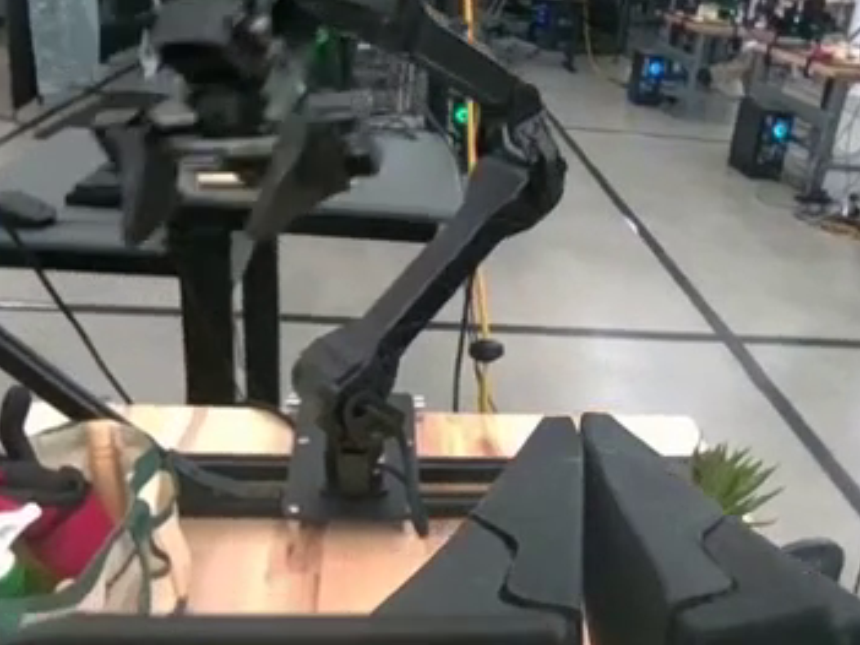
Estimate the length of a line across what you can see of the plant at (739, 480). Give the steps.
Physical size ≈ 7.8 cm
Opposite edges: (702, 446), (762, 501)
Size in the image = sqrt((762 - 702)^2 + (501 - 446)^2) = 81 px
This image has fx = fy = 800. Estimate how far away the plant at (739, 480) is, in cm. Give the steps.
Depth = focal length * physical size / size in the image = 800 * 7.8 / 81 = 77.0 cm
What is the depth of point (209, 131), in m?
0.50
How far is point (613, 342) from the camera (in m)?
3.06
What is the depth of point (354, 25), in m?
0.56
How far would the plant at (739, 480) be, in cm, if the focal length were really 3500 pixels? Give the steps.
Depth = focal length * physical size / size in the image = 3500 * 7.8 / 81 = 337.0 cm
